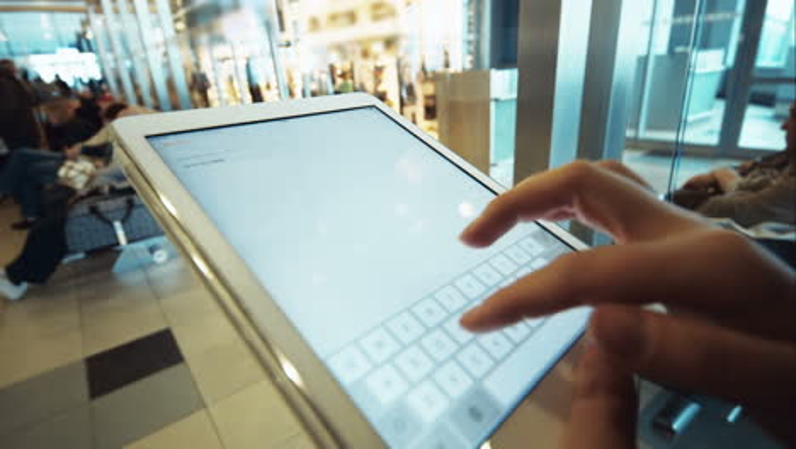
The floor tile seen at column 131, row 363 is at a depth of 259 cm.
